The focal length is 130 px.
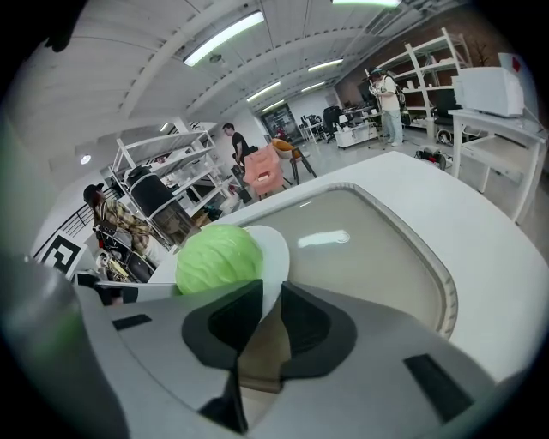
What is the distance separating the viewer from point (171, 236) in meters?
0.28

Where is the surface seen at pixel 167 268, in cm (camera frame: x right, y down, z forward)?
(-32.5, 16.1, 31.5)

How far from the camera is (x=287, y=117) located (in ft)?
15.03

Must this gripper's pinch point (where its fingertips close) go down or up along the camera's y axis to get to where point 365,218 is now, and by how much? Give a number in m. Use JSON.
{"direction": "up", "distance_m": 0.051}

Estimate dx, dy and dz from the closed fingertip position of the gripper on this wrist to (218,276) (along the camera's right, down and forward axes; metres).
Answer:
(-0.044, 0.002, 0.001)

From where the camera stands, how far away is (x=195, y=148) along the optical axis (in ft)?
8.88

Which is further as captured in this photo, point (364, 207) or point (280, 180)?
point (280, 180)

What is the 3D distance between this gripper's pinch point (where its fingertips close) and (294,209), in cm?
15.9

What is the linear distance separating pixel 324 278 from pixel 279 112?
6148 mm

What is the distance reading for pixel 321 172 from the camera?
223.9cm

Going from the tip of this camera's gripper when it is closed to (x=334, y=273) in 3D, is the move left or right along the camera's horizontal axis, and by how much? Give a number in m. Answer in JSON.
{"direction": "right", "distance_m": 0.066}

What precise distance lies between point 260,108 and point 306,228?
6148 millimetres

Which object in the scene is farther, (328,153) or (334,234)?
(328,153)

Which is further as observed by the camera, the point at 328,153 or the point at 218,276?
the point at 328,153

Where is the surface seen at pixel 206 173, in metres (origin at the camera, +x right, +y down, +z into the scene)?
(-1.254, -0.795, 2.186)

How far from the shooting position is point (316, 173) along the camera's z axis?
2299mm

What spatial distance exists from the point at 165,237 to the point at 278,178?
5.804ft

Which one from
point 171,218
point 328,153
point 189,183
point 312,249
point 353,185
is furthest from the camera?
point 328,153

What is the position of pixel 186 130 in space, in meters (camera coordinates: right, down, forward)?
(-2.137, -2.101, 2.475)

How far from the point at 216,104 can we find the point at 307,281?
192.66 inches

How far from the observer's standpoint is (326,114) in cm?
341.8

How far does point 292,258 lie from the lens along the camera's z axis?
15.6cm

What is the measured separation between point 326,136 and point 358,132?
6.479ft

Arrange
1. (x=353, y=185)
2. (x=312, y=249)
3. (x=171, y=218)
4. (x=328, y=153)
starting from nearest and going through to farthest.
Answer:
(x=312, y=249) → (x=353, y=185) → (x=171, y=218) → (x=328, y=153)

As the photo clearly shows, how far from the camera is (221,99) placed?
294.9 cm

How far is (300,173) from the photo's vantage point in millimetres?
2634

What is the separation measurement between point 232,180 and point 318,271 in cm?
312.7
